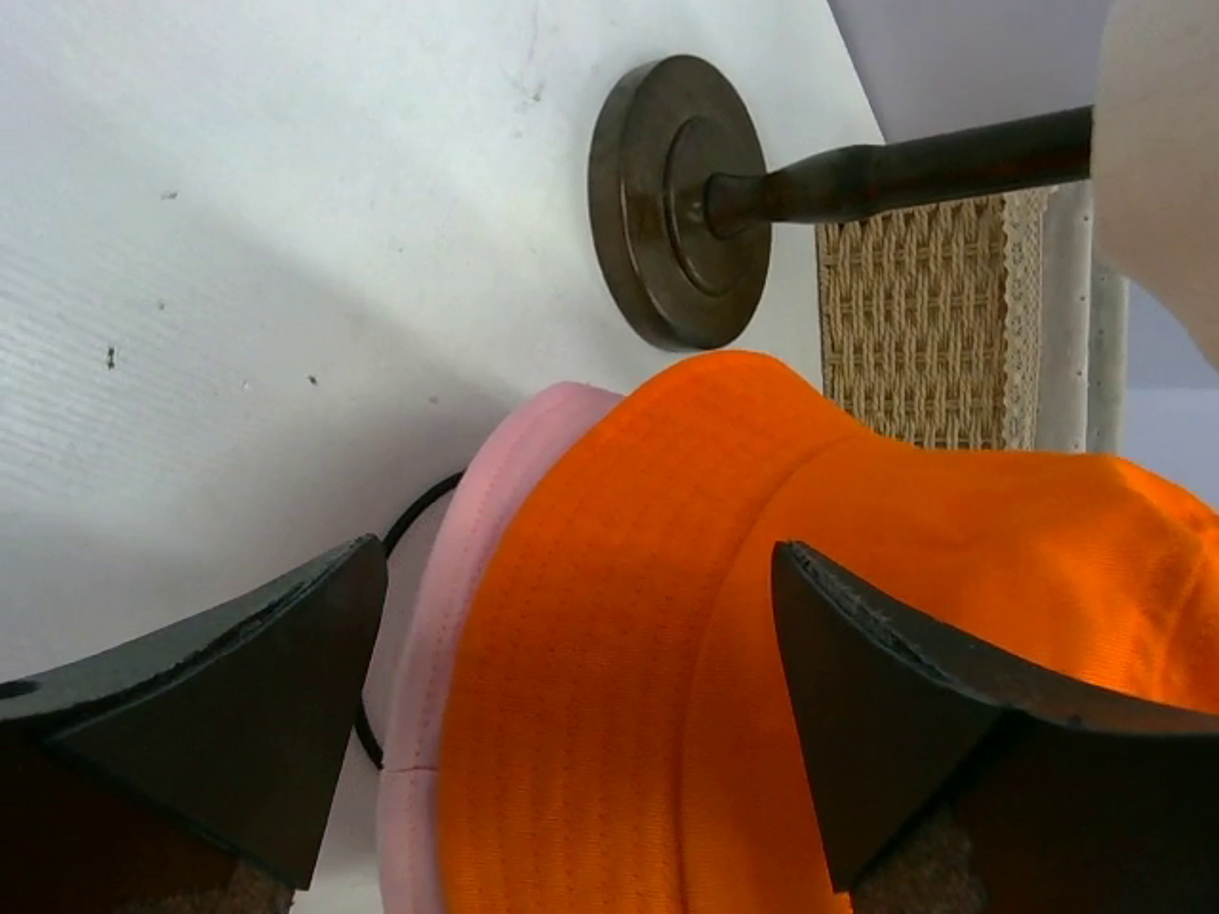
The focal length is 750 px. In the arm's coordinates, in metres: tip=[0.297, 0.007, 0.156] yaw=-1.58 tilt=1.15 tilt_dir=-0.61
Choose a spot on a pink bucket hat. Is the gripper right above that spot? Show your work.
Pink bucket hat: at (536, 437)
Going straight down, the gripper lands at: (441, 533)
Error right in the picture ≈ 0.032 m
Error up in the picture ≈ 0.023 m
Picture right, in the arm's axes = (cos(yaw), sin(yaw)) = (cos(-1.58), sin(-1.58)) = (-0.009, -1.000)
Picture up, in the arm's axes = (-sin(yaw), cos(yaw)) = (1.000, -0.009)
Move = error right × picture right + error up × picture up = 0.032 × (-0.009, -1.000) + 0.023 × (1.000, -0.009) = (0.023, -0.032) m
Target = tip + move = (0.297, 0.007) + (0.023, -0.032) = (0.320, -0.025) m
Length of the move = √(0.023² + (-0.032)²) = 0.039 m
Lined up (within 0.02 m)? 0.039 ≥ 0.02, so no
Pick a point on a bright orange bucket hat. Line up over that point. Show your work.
Bright orange bucket hat: at (623, 770)
Going straight down, the gripper lands at: (441, 533)
Error right in the picture ≈ 0.008 m
Error up in the picture ≈ -0.046 m
Picture right, in the arm's axes = (cos(yaw), sin(yaw)) = (cos(-1.58), sin(-1.58)) = (-0.009, -1.000)
Picture up, in the arm's axes = (-sin(yaw), cos(yaw)) = (1.000, -0.009)
Move = error right × picture right + error up × picture up = 0.008 × (-0.009, -1.000) + (-0.046) × (1.000, -0.009) = (-0.046, -0.008) m
Target = tip + move = (0.297, 0.007) + (-0.046, -0.008) = (0.251, -0.001) m
Length of the move = √((-0.046)² + (-0.008)²) = 0.047 m
Lined up already (within 0.02 m)? 0.047 ≥ 0.02, so no
